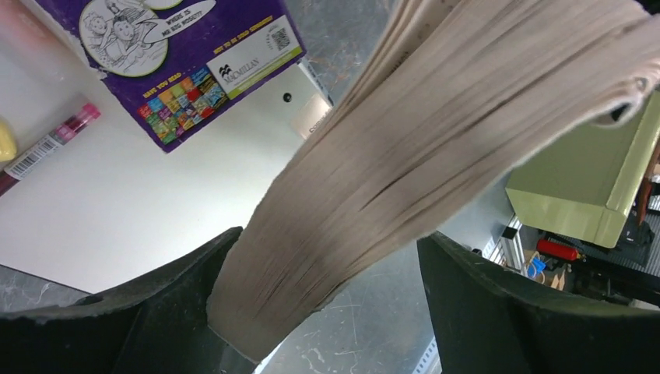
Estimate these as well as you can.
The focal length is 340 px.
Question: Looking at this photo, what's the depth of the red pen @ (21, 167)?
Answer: 193 mm.

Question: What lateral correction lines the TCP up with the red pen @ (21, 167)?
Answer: Left: 180 mm.

